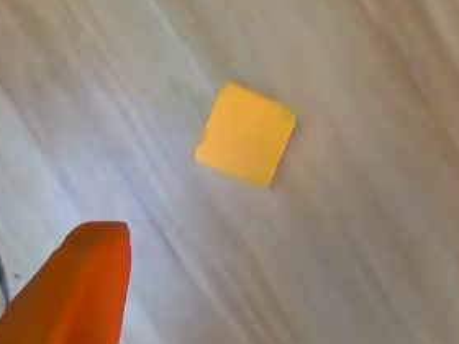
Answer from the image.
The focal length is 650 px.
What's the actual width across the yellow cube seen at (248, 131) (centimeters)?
About 4.0 cm across.

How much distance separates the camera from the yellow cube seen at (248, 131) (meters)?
Somewhere near 0.328 m.

